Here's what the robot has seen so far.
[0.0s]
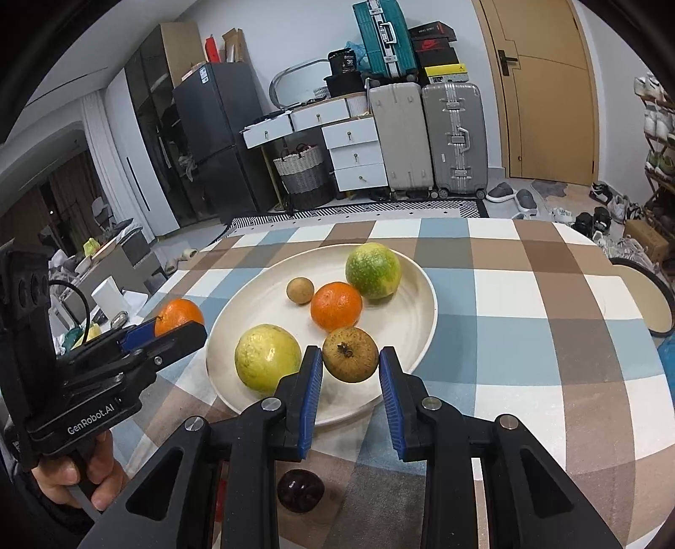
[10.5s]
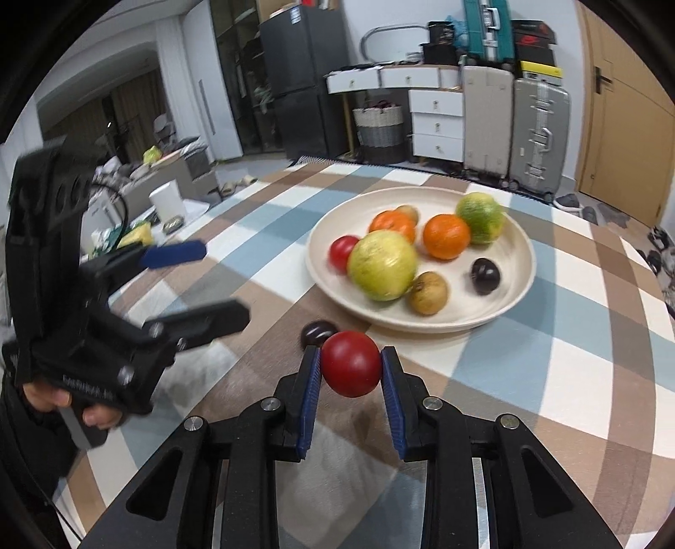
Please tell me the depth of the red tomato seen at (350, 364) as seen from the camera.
11.1 cm
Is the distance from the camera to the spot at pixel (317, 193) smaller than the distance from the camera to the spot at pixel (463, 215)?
no
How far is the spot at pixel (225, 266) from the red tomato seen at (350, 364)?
23.0 cm
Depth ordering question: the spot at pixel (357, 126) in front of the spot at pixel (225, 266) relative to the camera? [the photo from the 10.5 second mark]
no
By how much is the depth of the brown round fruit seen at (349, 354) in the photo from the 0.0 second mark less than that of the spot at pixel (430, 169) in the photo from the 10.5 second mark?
152.0 cm
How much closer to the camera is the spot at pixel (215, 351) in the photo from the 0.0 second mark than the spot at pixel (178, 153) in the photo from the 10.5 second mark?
81.0 cm
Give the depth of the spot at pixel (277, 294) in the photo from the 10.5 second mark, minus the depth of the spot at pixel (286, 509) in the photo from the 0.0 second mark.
11.4 cm
